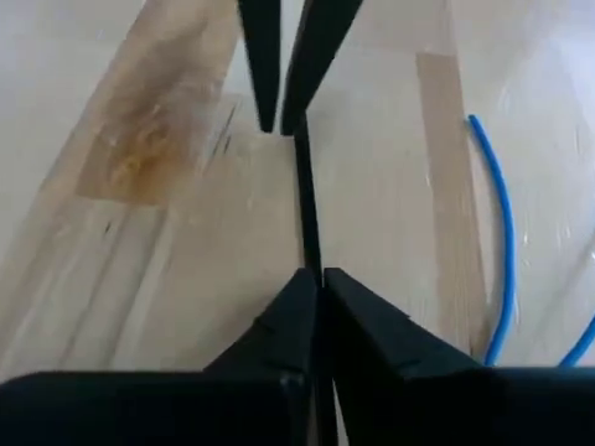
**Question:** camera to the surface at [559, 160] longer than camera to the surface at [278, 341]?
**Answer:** yes

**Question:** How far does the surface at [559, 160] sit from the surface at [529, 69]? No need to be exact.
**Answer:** 4cm

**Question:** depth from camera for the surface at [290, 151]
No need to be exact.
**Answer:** 13cm

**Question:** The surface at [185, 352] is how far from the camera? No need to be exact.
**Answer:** 10cm

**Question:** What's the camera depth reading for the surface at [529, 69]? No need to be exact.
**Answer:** 16cm

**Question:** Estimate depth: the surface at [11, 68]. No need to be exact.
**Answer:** 15cm

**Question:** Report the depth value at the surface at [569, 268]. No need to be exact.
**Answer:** 11cm

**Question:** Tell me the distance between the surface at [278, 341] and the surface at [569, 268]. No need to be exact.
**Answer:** 9cm

